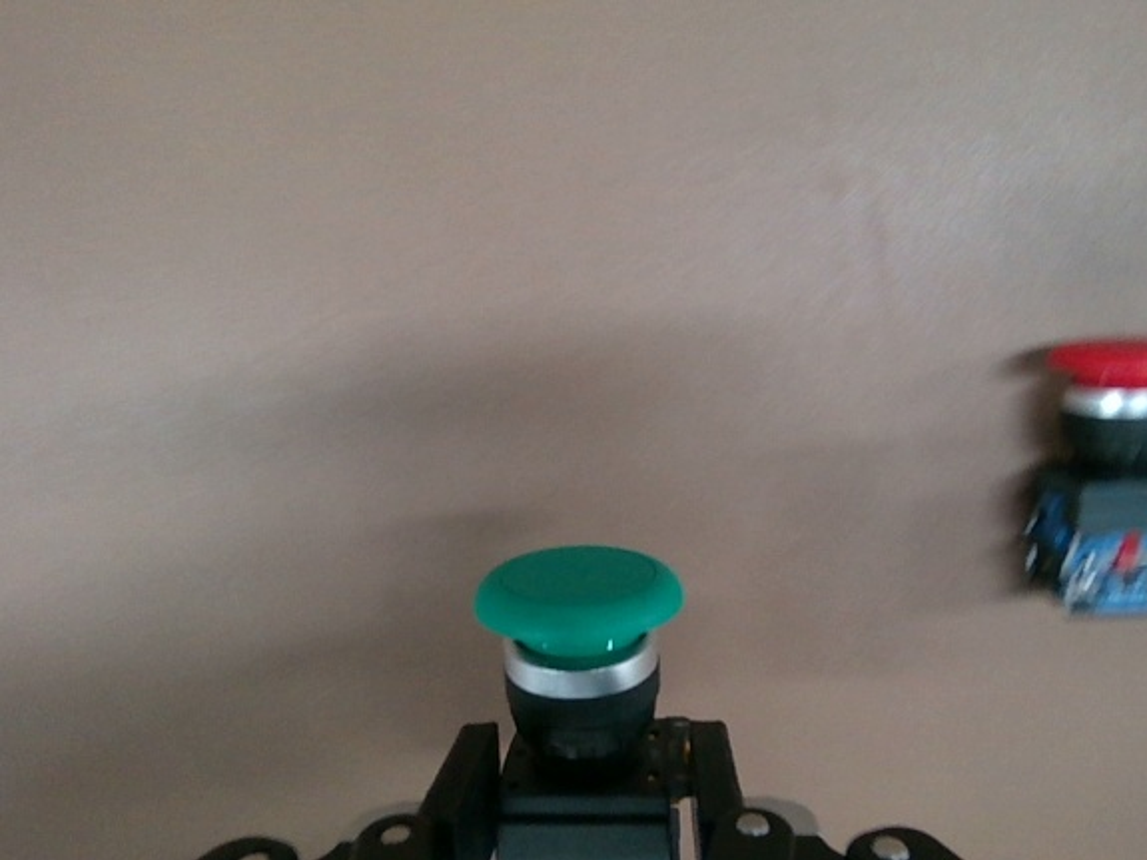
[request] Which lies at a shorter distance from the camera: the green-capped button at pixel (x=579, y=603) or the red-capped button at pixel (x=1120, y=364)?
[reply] green-capped button
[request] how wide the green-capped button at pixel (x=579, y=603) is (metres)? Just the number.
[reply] 0.036
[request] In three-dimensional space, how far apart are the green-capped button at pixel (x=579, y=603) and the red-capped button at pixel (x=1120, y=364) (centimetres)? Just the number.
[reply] 16.4
